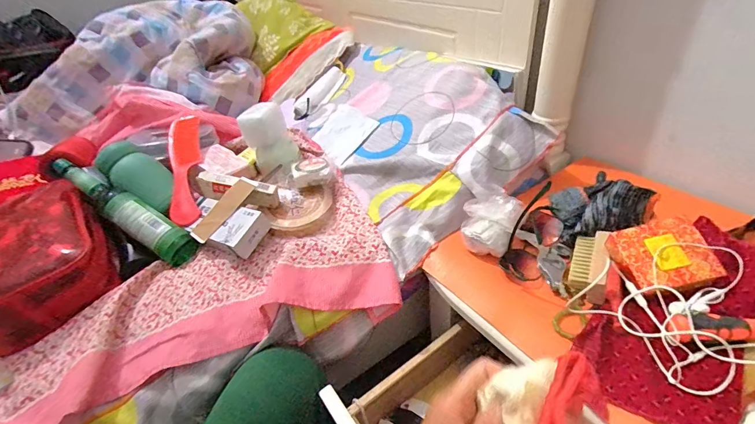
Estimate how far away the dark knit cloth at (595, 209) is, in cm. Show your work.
Edge pixels: (561, 222), (654, 190)
Physical size ≈ 13.1 cm
Apparent size = √((654 - 561)² + (222 - 190)²) = 98 px
Focal length ≈ 380 px
Distance = focal length × physical size / apparent size = 380 × 13.1 / 98 = 50.8 cm
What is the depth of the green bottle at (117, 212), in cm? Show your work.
Edge pixels: (53, 161), (192, 257)
Physical size ≈ 24.2 cm
Apparent size = √((192 - 53)² + (257 - 161)²) = 169 px
Distance = focal length × physical size / apparent size = 380 × 24.2 / 169 = 54.4 cm
